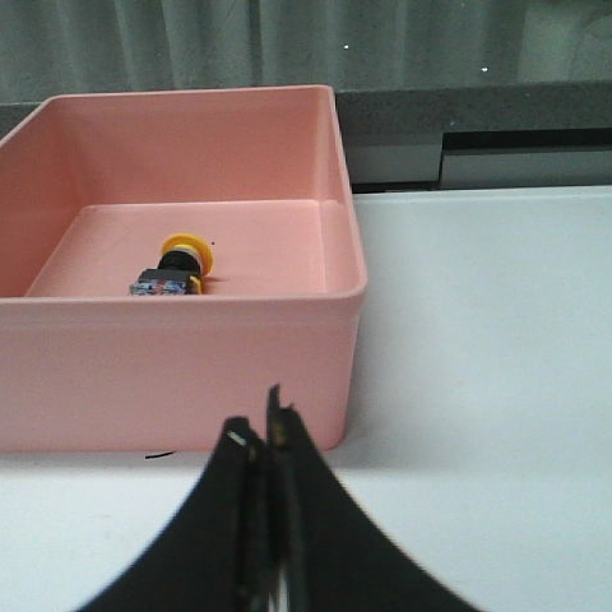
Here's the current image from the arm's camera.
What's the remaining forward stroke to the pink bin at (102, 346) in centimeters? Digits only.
15.5
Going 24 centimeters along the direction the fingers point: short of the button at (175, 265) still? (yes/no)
Yes.
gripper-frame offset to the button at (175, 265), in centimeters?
5.7 left, 6.2 down, 30.5 forward
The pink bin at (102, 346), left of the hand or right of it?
left
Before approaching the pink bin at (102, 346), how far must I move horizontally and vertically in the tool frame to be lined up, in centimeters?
7.1 left, 5.0 down
